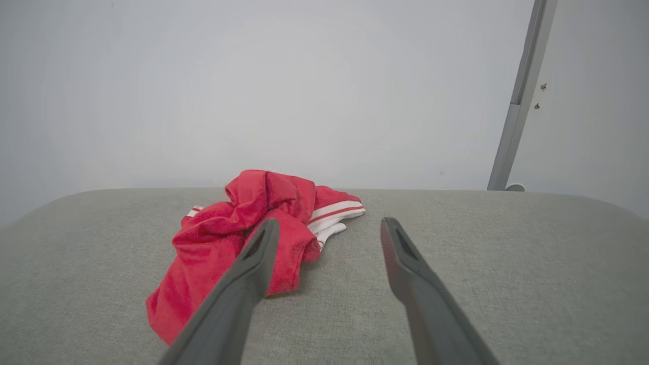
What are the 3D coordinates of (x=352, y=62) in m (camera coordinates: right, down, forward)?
(0.055, -0.223, 0.470)

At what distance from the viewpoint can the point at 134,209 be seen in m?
0.445

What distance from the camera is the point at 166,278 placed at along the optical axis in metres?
0.210

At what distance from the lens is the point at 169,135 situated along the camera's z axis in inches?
24.03

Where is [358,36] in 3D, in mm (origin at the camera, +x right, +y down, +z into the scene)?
(64, -261, 448)

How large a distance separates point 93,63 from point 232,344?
2.501 feet

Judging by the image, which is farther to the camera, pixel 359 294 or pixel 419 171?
pixel 419 171

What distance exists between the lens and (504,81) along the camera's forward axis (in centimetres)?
44.2

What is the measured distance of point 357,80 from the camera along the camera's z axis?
1.584 feet

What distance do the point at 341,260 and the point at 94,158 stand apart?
0.803 metres

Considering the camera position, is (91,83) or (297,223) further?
(91,83)

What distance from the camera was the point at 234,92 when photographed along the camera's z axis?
53.2 centimetres

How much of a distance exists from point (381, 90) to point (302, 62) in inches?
6.35

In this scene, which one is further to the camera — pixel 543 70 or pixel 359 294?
pixel 543 70

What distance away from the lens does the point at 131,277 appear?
28.6cm

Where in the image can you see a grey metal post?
(522,96)

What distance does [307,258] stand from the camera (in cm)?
24.1

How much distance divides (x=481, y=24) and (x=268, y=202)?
0.459 m
